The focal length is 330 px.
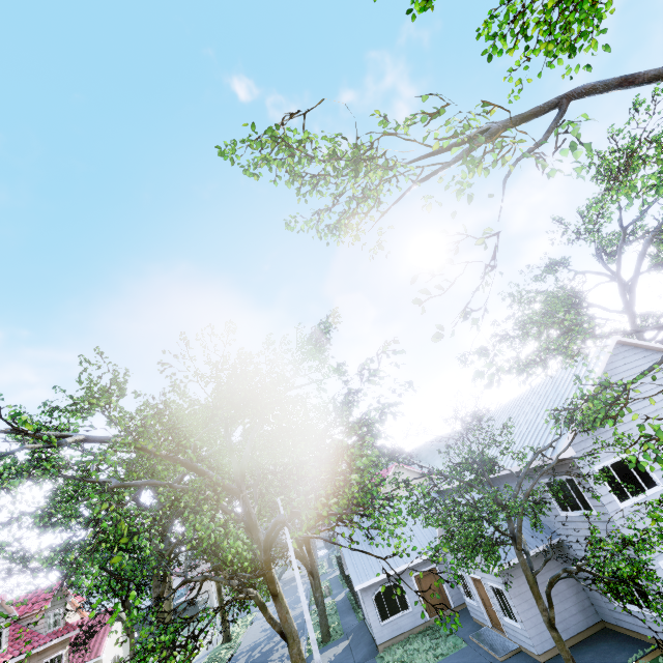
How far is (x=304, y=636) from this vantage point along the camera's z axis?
87.1 feet

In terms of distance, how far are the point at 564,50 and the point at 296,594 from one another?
5686 cm

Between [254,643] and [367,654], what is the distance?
1786cm

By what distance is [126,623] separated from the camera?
1250cm

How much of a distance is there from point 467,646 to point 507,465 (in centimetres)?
849

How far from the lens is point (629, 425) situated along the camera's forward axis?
12820 mm

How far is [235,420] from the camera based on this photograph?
10.4 metres

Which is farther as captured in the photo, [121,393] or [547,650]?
[121,393]

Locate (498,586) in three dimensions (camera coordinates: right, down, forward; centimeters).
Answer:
(692, 1056, 1370)

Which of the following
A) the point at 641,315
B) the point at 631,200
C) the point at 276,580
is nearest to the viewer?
the point at 631,200

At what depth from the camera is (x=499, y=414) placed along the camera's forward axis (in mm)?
22000

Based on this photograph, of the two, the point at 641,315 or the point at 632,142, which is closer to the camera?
the point at 632,142

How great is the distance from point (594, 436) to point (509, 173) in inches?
465

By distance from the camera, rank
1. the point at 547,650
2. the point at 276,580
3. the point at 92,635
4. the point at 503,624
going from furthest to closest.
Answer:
the point at 92,635
the point at 503,624
the point at 547,650
the point at 276,580

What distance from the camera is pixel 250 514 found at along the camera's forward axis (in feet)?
38.9

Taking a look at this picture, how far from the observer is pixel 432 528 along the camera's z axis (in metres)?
21.7

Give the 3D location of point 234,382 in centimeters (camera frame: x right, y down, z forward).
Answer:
(-294, 156, 1006)

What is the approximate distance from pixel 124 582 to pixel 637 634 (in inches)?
755

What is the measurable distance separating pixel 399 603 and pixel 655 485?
1487 centimetres

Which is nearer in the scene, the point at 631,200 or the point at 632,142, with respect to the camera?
the point at 631,200

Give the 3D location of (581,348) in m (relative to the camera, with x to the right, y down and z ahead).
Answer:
(6.55, 0.45, 8.68)

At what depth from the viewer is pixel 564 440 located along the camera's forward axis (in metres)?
12.2

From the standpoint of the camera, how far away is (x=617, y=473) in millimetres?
11953
